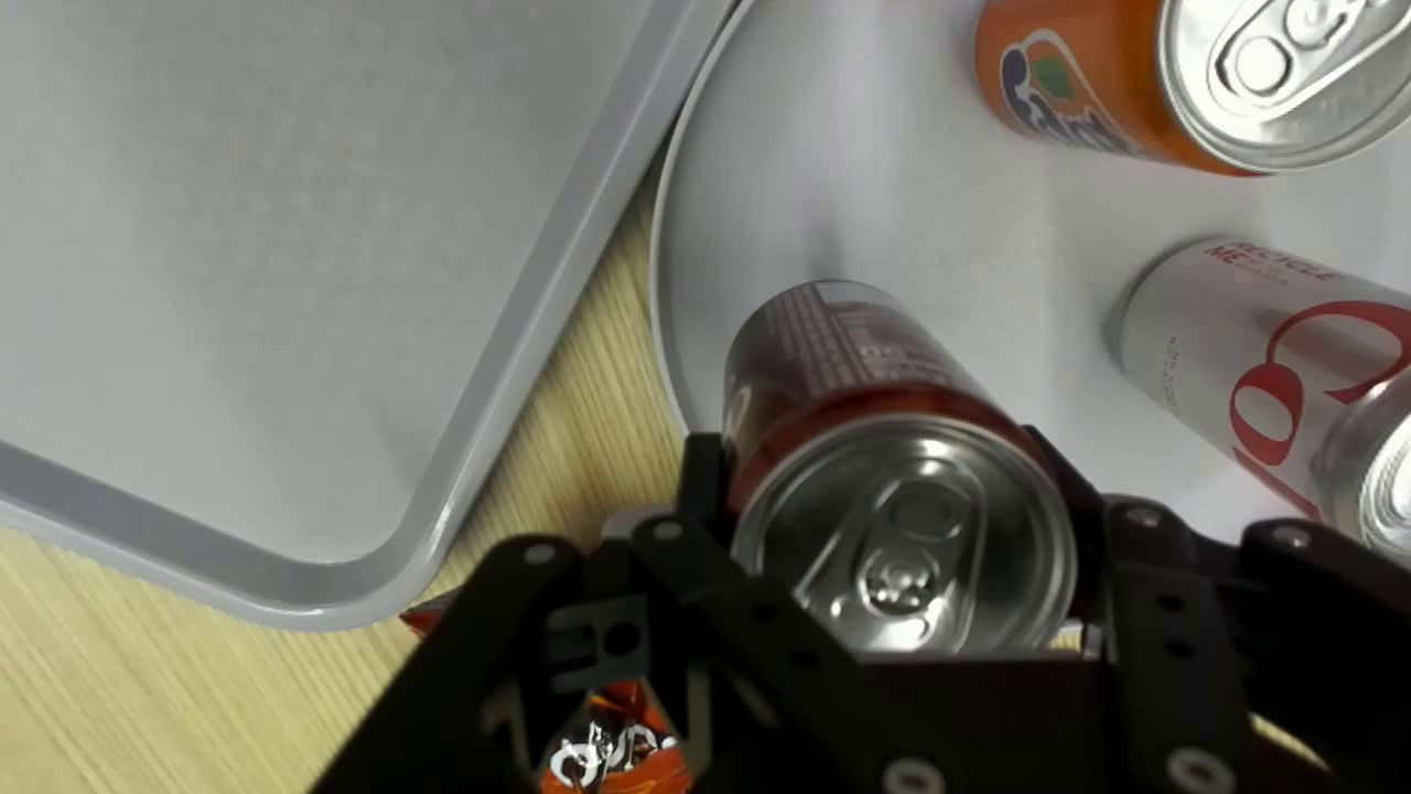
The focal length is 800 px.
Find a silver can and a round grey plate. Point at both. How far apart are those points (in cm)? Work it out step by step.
Silver can: pixel (1266, 340), depth ≈ 20.0 cm
Round grey plate: pixel (850, 172), depth ≈ 24.7 cm
Gap in the image plane ≈ 11.0 cm
Depth gap = 24.7 - 20.0 = 4.7 cm
Total distance = sqrt(gap in the image plane^2 + depth gap^2) = sqrt(11.0^2 + 4.7^2) = 12.0 cm
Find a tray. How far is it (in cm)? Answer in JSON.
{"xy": [321, 178], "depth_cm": 24.8}
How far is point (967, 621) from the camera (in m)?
0.140
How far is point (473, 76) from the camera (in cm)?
23.7
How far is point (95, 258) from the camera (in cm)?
25.8
